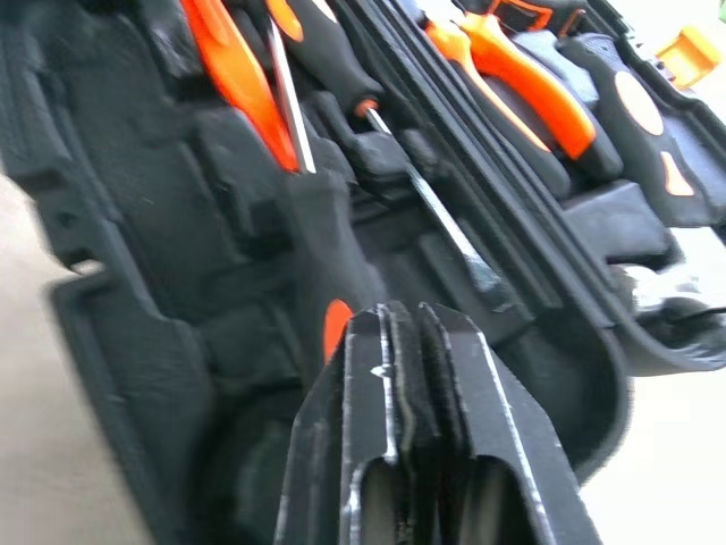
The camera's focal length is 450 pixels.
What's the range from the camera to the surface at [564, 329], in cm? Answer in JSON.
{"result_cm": 15.0}

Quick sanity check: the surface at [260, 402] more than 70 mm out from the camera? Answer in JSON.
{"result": true}

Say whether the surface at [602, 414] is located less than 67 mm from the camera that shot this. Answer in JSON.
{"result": false}

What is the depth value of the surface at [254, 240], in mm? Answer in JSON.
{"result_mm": 141}

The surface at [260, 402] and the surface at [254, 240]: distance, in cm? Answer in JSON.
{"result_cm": 5.0}

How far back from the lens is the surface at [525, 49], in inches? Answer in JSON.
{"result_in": 8.3}

